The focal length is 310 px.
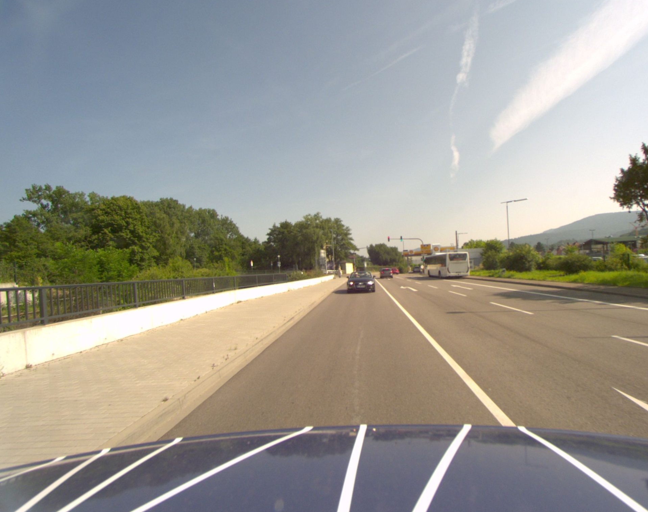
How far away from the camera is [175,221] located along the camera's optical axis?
7419 centimetres

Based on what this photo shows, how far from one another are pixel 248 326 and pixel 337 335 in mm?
2875

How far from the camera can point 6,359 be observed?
5351 mm

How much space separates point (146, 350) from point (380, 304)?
893 centimetres

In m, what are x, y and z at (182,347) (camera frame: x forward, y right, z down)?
(7.02, -2.98, 2.00)

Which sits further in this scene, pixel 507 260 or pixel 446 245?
pixel 446 245

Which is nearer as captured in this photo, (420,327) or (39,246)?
(420,327)

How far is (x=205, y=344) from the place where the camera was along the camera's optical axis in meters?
7.16

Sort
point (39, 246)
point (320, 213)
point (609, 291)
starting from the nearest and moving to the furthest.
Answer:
point (609, 291)
point (39, 246)
point (320, 213)

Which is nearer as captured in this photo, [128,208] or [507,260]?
[507,260]

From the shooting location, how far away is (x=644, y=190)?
41.6ft

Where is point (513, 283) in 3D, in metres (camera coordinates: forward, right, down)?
(21.84, 14.68, 2.13)

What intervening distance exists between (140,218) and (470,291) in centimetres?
6799

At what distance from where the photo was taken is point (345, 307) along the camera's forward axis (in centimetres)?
1300

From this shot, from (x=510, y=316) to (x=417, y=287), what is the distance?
44.4 ft

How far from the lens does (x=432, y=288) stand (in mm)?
21026

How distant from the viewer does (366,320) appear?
9.62m

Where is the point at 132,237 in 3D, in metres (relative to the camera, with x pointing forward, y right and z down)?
(65.27, -36.21, -3.41)

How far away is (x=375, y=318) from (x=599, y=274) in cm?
1807

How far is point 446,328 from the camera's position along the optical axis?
25.4ft

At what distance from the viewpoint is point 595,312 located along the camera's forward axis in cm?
865

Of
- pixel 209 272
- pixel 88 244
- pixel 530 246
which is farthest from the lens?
pixel 88 244

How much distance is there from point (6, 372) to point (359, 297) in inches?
546
